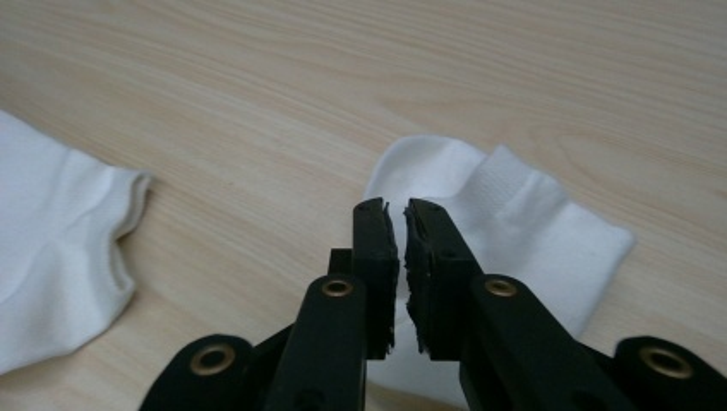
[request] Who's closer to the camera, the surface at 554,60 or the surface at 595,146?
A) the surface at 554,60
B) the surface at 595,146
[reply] B
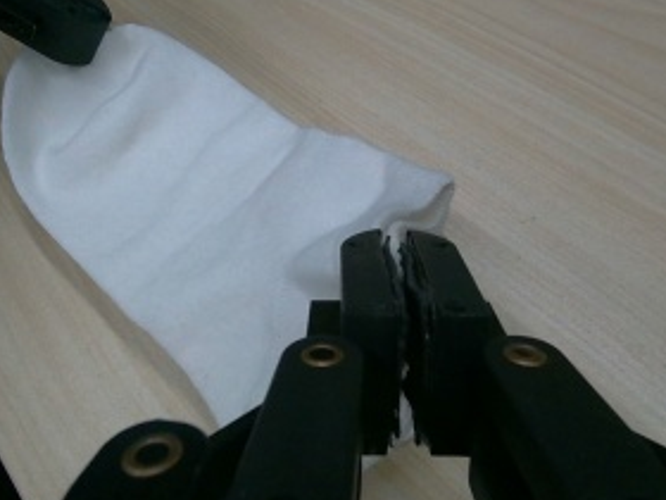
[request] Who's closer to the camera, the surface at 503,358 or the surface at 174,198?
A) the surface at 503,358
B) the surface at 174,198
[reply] A
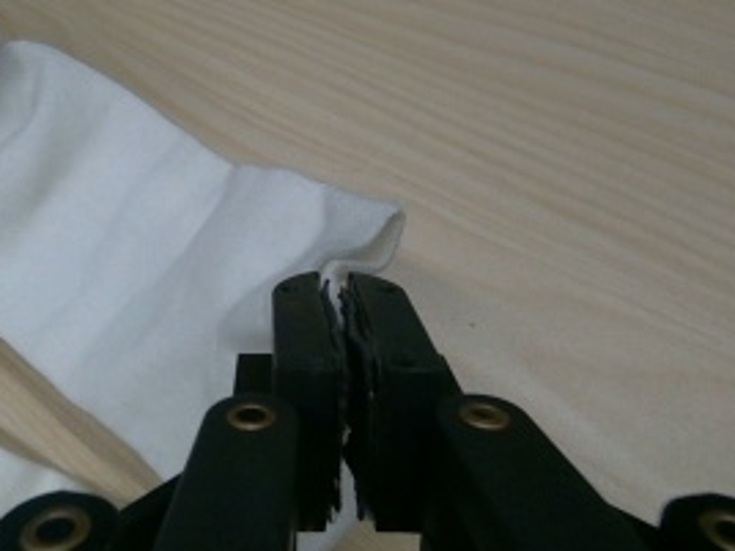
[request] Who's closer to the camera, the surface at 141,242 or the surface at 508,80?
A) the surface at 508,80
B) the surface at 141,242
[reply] B
